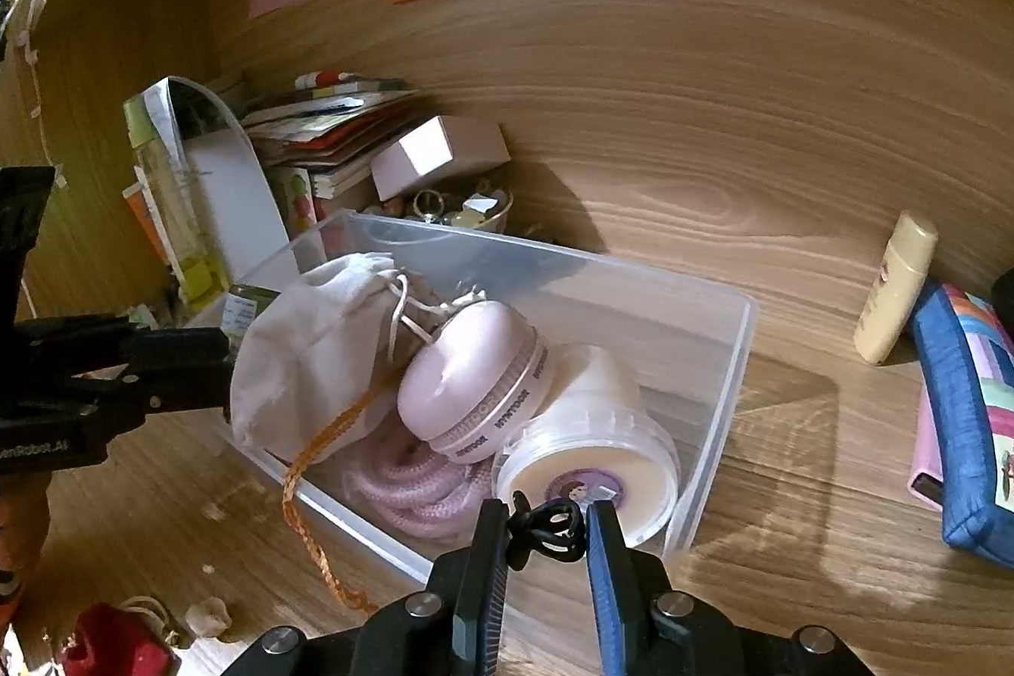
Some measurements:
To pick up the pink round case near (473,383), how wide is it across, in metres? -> About 0.057 m
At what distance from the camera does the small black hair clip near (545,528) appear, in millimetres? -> About 118 mm
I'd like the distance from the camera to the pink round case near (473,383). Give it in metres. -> About 0.154 m
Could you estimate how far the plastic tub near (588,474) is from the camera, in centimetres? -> About 15.7 cm
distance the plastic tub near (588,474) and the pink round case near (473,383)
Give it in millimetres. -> About 49 mm
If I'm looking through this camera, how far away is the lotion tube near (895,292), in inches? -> About 8.4 in
